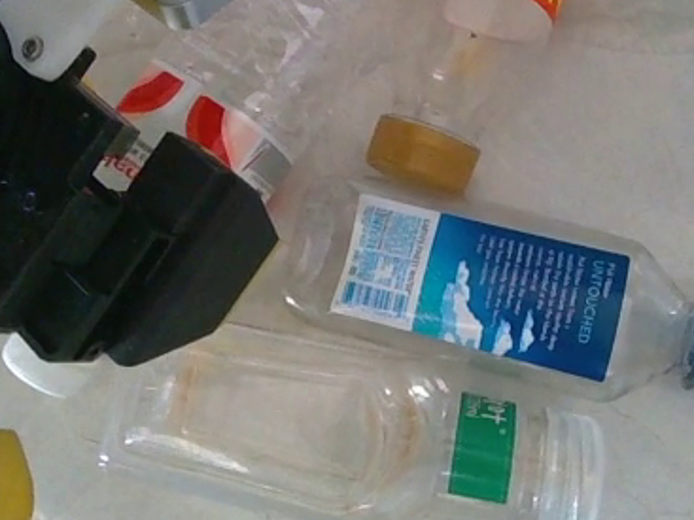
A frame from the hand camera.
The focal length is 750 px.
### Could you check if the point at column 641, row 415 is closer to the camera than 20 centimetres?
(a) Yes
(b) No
b

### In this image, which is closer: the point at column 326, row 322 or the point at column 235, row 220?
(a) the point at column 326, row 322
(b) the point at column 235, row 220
b

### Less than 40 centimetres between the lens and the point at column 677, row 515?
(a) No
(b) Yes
b

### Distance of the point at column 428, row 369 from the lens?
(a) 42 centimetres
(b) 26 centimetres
b

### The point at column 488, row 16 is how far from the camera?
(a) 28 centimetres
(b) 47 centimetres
a

